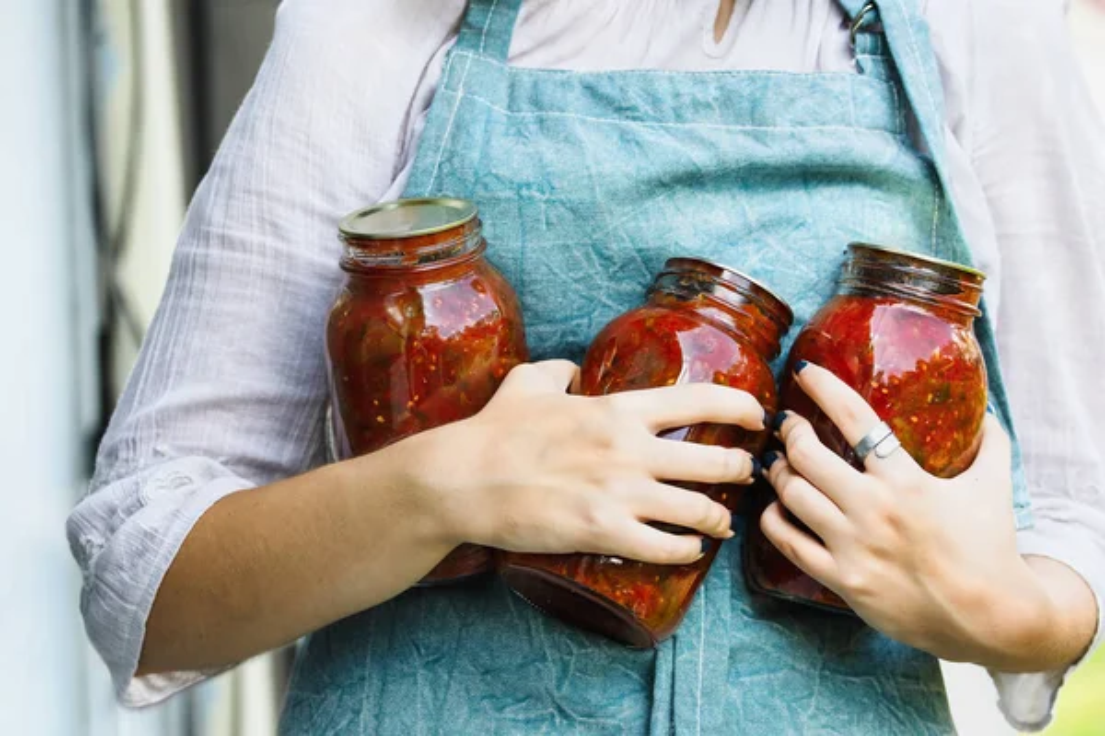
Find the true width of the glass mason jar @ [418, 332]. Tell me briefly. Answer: 90 mm, roughly.
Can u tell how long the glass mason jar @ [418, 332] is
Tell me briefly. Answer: That's around 177 mm.
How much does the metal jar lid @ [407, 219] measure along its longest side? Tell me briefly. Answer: I'd say 65 mm.
